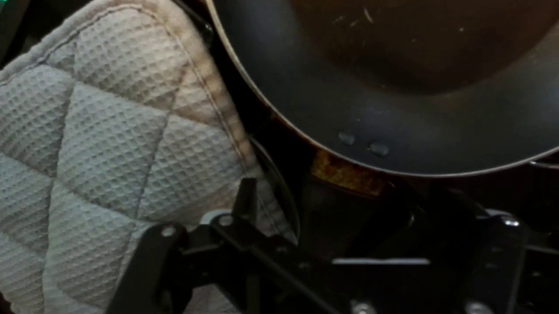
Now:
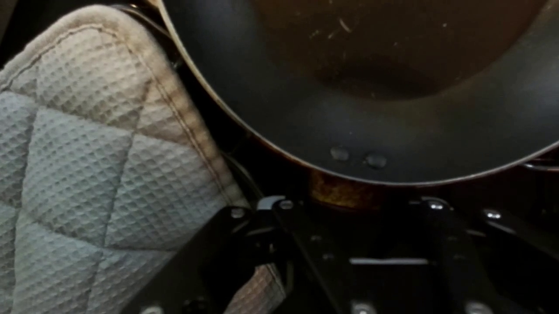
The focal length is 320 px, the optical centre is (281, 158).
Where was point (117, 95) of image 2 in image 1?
[155, 76]
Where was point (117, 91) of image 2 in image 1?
[155, 72]
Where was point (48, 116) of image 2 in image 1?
[86, 92]
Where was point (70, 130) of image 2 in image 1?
[108, 107]
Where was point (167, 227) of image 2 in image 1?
[195, 203]
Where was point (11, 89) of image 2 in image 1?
[48, 62]
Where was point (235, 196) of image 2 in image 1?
[258, 177]
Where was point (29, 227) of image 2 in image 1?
[64, 196]
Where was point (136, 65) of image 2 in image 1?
[174, 48]
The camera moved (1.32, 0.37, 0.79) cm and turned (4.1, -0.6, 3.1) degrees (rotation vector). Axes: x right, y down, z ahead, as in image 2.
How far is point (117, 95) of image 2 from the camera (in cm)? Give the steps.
Match in image 1: (155, 76)
Lens distortion: small
Without the rotation = (155, 76) rotated by (-4.1, 0.6, -3.1) degrees = (157, 107)
Parallax in x = 157 - 117 = 40 px
Pixels from centre = 157 - 281 = -124 px
Depth = (focal length * move right - pixels from centre * move ahead) / parallax = (320 * 1.32 - (-124) * 0.79) / 40 = (422.4 - (-97.96)) / 40 = 520.36 / 40 = 13.0 cm
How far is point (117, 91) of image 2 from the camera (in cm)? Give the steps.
Match in image 1: (155, 72)
Lens distortion: small
Without the rotation = (155, 72) rotated by (-4.1, 0.6, -3.1) degrees = (157, 103)
Parallax in x = 157 - 117 = 40 px
Pixels from centre = 157 - 281 = -124 px
Depth = (focal length * move right - pixels from centre * move ahead) / parallax = (320 * 1.32 - (-124) * 0.79) / 40 = (422.4 - (-97.96)) / 40 = 520.36 / 40 = 13.0 cm
